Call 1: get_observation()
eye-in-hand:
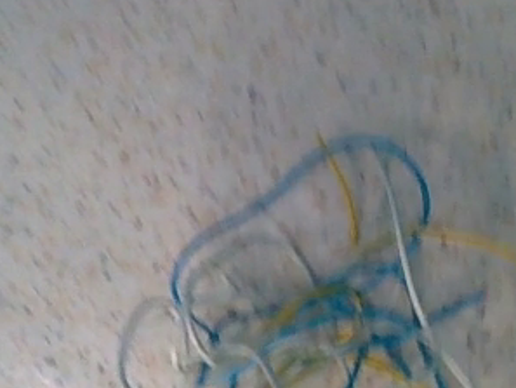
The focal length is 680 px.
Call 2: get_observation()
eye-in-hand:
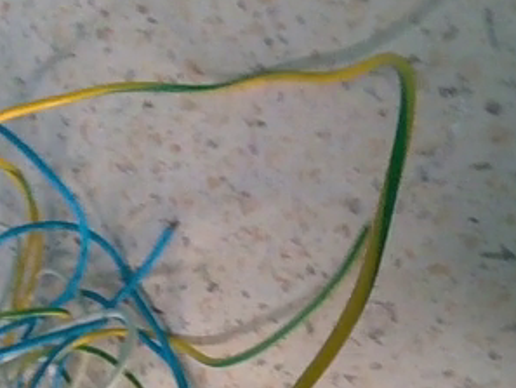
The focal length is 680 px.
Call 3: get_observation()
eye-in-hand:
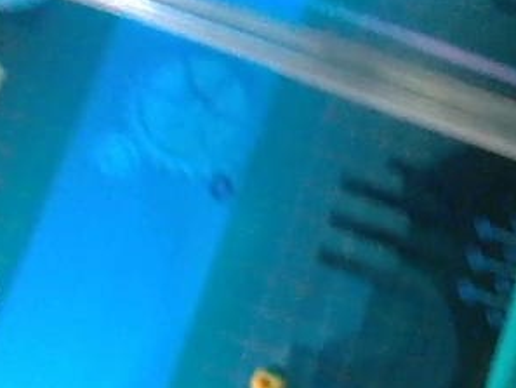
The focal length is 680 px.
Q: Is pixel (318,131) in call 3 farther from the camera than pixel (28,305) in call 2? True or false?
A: true
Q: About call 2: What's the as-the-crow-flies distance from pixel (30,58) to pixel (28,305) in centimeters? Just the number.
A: 6.9
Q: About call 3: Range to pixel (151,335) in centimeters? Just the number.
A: 71.2
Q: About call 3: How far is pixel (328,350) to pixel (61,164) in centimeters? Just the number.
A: 35.0
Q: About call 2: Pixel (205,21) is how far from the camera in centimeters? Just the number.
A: 13.7
